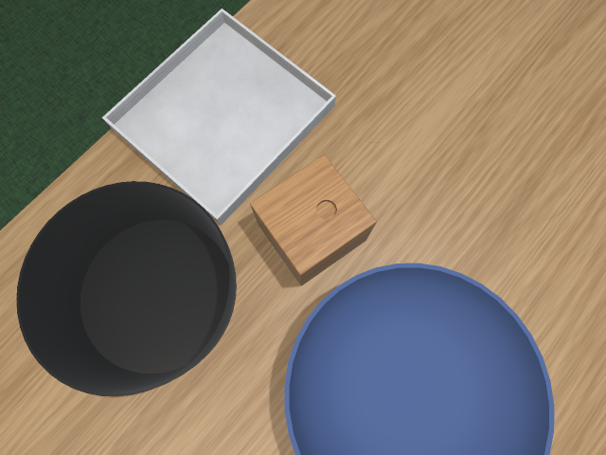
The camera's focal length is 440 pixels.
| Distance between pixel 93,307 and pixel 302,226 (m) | 0.167 |
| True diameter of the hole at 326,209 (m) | 0.014 |
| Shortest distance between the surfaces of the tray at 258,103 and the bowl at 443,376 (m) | 0.103 |
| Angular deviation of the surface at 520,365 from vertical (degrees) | 26 |
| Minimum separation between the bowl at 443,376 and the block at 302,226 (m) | 0.019 |
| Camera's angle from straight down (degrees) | 15 |
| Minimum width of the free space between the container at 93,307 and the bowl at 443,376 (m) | 0.044 |
